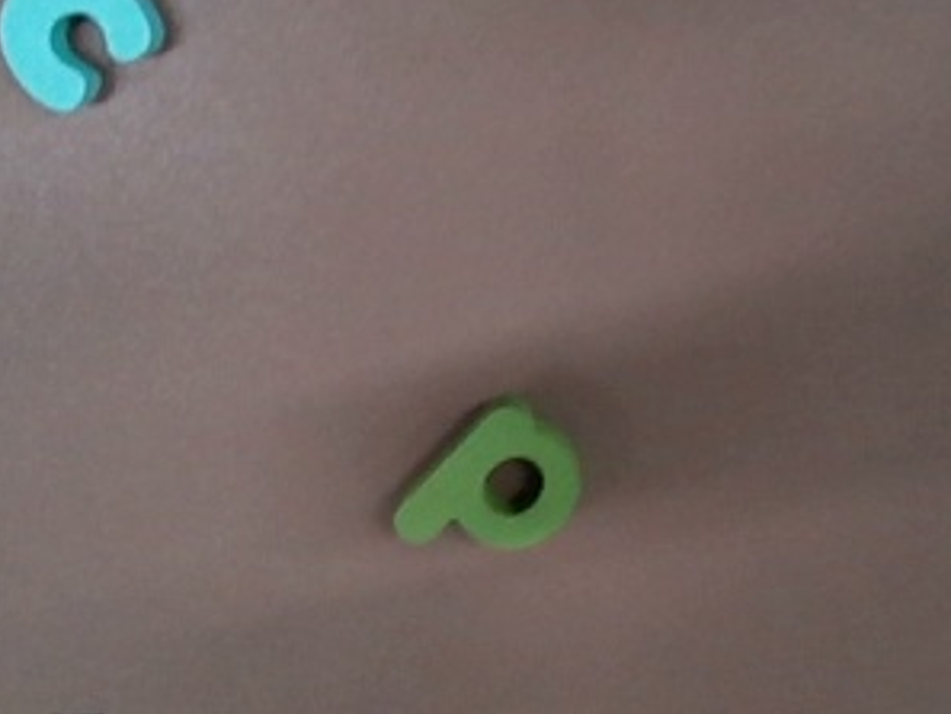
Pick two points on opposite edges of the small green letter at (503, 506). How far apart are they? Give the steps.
True size ≈ 2.5 cm
Edges: (446, 449), (539, 542)
Apparent size = √((539 − 446)² + (542 − 449)²) = 132 px
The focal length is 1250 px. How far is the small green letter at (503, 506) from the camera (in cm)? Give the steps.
Distance = focal length × true size ÷ apparent size = 1250 × 2.5 ÷ 132 = 23.7 cm
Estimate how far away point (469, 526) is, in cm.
22.8
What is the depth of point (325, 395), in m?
0.229
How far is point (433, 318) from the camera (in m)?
0.226
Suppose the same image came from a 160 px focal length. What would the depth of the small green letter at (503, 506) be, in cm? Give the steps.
Distance = focal length × true size ÷ apparent size = 160 × 2.5 ÷ 132 = 3.0 cm
